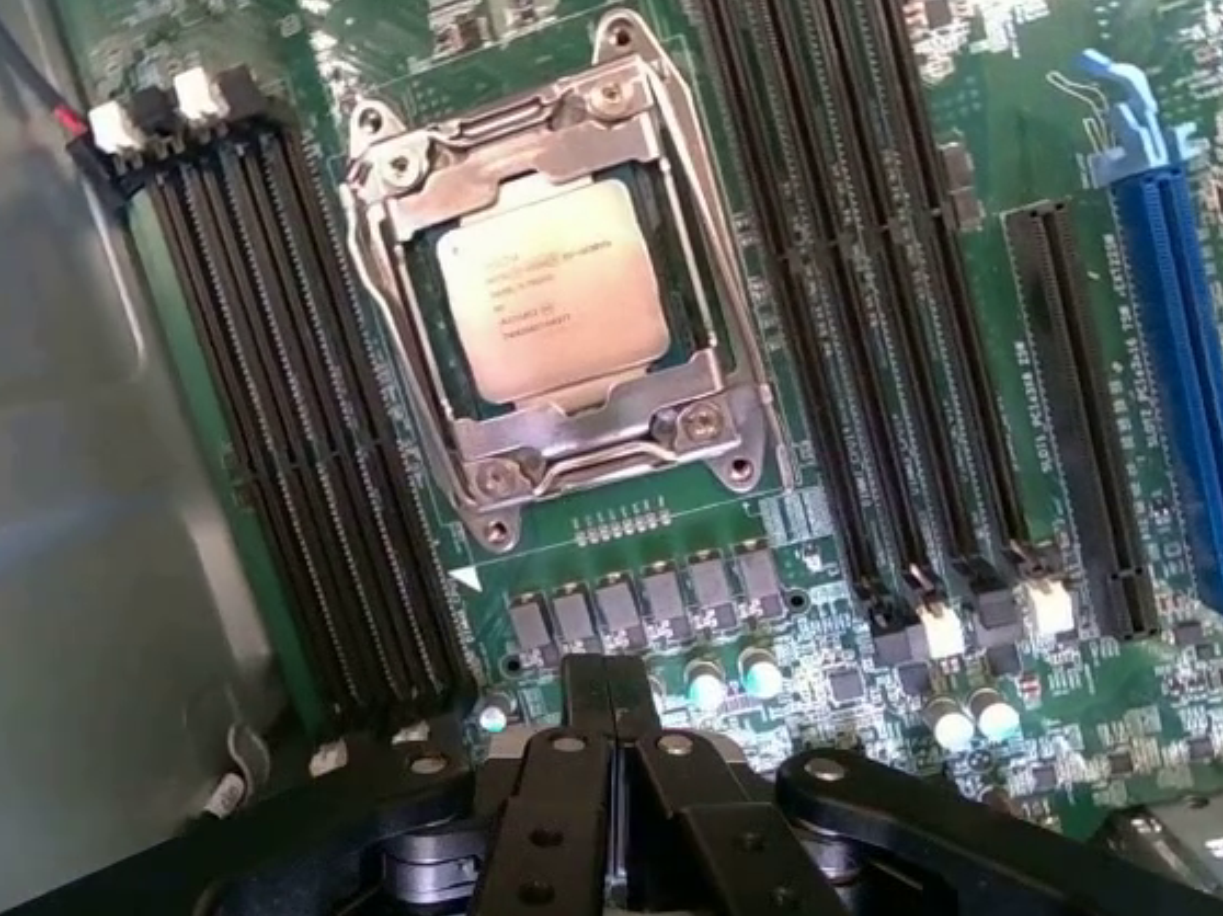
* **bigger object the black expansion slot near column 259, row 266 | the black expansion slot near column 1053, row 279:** the black expansion slot near column 259, row 266
